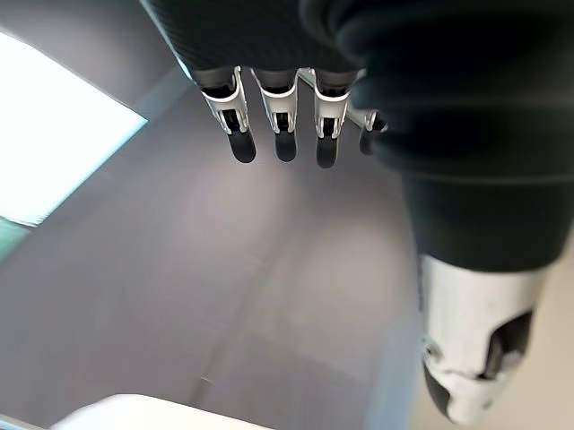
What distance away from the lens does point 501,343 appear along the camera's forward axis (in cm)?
10.6

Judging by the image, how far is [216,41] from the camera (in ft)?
0.241

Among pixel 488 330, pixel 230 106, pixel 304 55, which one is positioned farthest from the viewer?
pixel 230 106

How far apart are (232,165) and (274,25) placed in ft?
4.290

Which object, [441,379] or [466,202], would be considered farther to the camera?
[441,379]

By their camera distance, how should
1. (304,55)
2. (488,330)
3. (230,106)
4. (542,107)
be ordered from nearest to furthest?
(542,107), (304,55), (488,330), (230,106)

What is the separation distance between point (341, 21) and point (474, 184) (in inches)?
1.80

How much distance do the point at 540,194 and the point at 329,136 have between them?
0.134 meters

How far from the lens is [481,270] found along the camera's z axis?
3.01 inches

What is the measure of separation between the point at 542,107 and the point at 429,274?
55 millimetres

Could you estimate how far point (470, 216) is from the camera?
0.068 metres

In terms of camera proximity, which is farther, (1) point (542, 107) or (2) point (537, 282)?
(2) point (537, 282)

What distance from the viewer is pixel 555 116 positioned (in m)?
0.051

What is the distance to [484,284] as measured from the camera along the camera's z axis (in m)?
0.079

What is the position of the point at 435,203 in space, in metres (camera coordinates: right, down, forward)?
(0.037, -0.005, 0.072)

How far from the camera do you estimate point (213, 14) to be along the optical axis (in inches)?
2.63

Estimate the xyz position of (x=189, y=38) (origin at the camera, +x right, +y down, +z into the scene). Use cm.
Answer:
(-2.8, -5.0, 7.4)

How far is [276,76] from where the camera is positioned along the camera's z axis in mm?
123

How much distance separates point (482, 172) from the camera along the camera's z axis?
5.8cm

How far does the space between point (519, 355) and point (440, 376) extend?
0.035 m

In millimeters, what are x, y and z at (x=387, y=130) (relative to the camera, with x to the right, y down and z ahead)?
(25, -25, 72)

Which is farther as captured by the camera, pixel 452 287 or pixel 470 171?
pixel 452 287

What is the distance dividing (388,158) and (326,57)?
31 millimetres
